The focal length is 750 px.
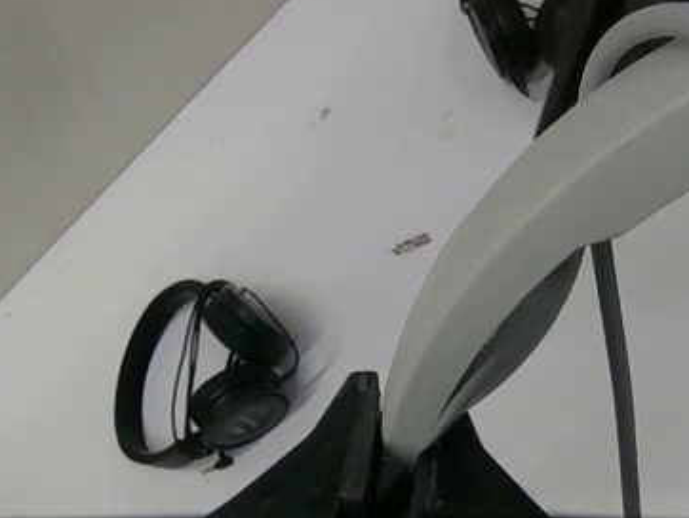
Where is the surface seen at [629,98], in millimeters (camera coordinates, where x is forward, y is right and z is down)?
(81, 32, -18)

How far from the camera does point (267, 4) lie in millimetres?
756

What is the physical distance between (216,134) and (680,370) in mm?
478

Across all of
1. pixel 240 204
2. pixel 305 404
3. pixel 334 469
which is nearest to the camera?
pixel 334 469

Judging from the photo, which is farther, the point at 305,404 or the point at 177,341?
the point at 177,341

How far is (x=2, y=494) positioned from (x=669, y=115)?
0.724m

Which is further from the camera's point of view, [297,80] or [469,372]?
[297,80]

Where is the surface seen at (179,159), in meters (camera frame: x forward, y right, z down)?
(0.745, -0.154, -0.094)

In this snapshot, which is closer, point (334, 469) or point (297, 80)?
point (334, 469)

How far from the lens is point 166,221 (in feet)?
2.357

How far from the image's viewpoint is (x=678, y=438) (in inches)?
16.76

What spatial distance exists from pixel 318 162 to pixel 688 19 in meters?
0.583

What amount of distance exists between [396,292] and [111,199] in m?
0.345

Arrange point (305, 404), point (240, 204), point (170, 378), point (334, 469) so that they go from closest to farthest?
point (334, 469)
point (305, 404)
point (170, 378)
point (240, 204)

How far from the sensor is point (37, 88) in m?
0.685

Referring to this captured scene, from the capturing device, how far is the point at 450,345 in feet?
0.305

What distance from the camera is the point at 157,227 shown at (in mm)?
723

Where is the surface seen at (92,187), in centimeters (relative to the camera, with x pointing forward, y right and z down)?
(77.1, -24.4, -6.8)

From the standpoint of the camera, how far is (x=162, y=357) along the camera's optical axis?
651 mm

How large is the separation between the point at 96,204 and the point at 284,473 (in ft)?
2.384

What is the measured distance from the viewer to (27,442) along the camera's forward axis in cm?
69.0

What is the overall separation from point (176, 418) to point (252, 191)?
206 millimetres

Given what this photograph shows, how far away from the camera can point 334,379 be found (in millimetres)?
563
